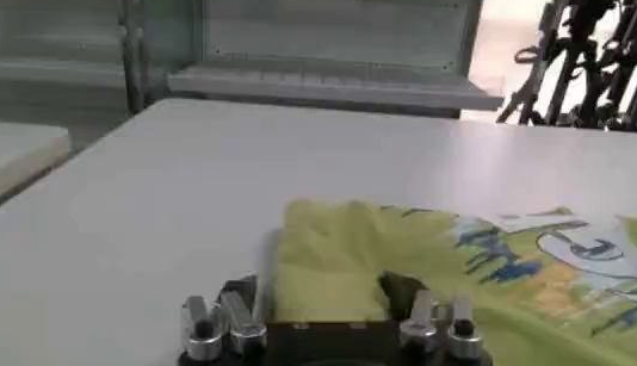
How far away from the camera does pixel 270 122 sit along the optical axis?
0.536 meters

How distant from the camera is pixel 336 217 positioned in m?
0.291

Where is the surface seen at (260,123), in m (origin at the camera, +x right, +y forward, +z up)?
(-0.078, 0.527, 0.080)

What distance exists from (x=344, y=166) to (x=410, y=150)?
103 millimetres

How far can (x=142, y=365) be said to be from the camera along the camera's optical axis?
178 millimetres

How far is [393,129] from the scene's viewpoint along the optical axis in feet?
1.805

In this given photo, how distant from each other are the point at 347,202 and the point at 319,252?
10.3cm

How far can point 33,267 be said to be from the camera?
0.754 feet

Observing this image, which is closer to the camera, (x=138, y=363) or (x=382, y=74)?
(x=138, y=363)

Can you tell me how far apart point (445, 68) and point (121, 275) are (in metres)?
1.372

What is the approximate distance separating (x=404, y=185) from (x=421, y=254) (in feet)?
0.446

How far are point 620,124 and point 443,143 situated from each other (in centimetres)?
107.6

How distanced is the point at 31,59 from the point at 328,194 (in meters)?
1.199

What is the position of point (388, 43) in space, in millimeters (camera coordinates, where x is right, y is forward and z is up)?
(237, 1367, 477)

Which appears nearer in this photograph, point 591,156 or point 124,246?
point 124,246

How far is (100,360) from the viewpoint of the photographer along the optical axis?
0.178m

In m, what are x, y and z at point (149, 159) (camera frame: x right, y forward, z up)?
(-0.172, 0.392, 0.024)

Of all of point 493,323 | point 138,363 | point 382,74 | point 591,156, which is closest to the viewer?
point 138,363

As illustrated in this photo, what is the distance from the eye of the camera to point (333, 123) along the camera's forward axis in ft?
1.812

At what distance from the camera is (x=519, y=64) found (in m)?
1.408

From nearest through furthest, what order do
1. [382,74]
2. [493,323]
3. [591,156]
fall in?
1. [493,323]
2. [591,156]
3. [382,74]

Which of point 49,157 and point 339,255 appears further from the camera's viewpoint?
point 49,157

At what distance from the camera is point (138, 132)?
457 mm
